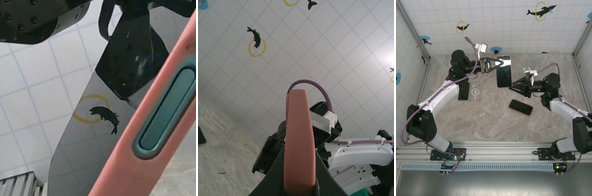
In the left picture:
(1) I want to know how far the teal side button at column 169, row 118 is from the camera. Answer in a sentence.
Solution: Looking through the camera, the teal side button at column 169, row 118 is about 2.7 in away.
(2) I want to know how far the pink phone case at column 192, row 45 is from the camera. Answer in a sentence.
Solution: Looking through the camera, the pink phone case at column 192, row 45 is about 2.5 in away.
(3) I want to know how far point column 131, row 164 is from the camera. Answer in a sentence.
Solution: Looking through the camera, point column 131, row 164 is about 2.7 in away.
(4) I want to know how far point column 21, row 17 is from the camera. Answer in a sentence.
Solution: Looking through the camera, point column 21, row 17 is about 10.3 in away.
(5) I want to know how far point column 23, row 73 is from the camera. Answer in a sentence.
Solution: Looking through the camera, point column 23, row 73 is about 29.2 in away.
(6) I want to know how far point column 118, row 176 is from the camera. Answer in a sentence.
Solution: Looking through the camera, point column 118, row 176 is about 2.8 in away.
